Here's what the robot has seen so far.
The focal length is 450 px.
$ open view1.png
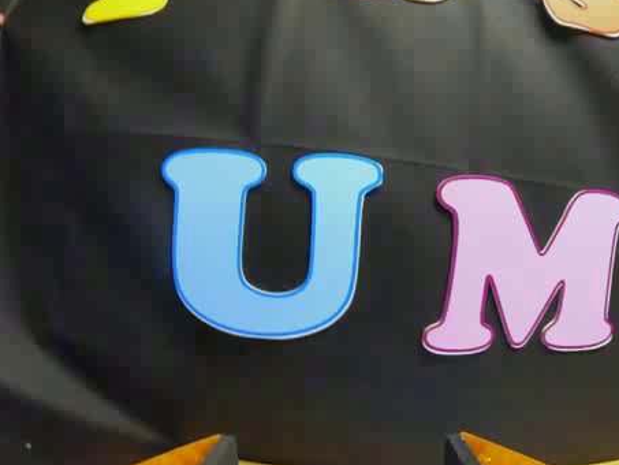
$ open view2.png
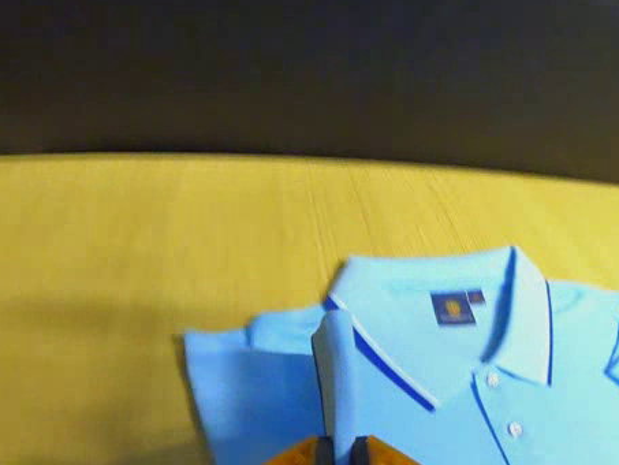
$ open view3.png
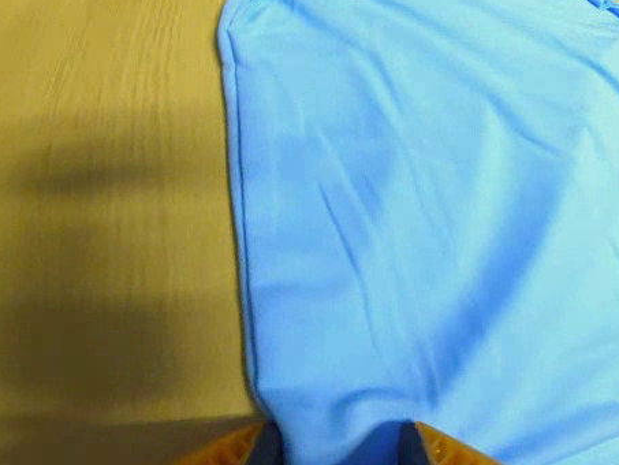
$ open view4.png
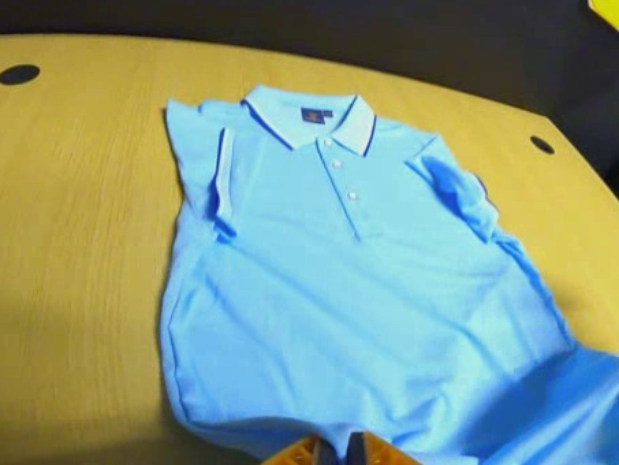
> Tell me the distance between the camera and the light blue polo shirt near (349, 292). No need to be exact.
Approximately 35 centimetres.
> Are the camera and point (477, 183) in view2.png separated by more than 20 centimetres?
Yes.
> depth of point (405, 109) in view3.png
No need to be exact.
Approximately 20 centimetres.
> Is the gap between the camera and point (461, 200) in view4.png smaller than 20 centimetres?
No.
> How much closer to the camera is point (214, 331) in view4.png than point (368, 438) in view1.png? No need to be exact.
40 centimetres.
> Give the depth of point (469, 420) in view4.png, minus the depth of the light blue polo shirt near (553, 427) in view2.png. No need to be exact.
8 centimetres.
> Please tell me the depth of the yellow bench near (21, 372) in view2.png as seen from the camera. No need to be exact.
Approximately 20 centimetres.
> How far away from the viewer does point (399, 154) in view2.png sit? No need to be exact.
Approximately 39 centimetres.
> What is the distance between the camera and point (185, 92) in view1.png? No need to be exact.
Approximately 66 centimetres.
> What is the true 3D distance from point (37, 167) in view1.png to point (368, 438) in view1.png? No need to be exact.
Approximately 80 centimetres.
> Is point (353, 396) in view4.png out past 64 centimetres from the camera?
No.
